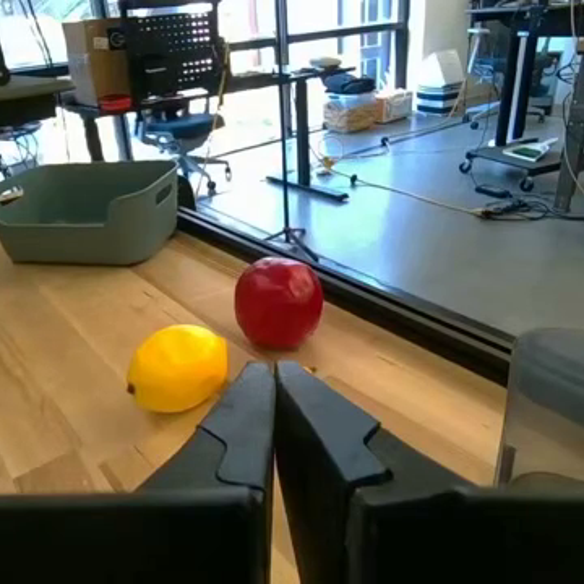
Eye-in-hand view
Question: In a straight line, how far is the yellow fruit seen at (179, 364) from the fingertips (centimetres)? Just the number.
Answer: 21.4

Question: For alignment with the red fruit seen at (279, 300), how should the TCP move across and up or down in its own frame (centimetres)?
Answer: 2.3 to the right; 7.9 down

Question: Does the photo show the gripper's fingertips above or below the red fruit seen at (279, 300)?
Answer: below

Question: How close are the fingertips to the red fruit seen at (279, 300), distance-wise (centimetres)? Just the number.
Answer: 26.0

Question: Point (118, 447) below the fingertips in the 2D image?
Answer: yes

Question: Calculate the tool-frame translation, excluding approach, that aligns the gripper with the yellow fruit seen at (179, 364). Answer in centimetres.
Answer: 4.2 to the left; 9.7 down

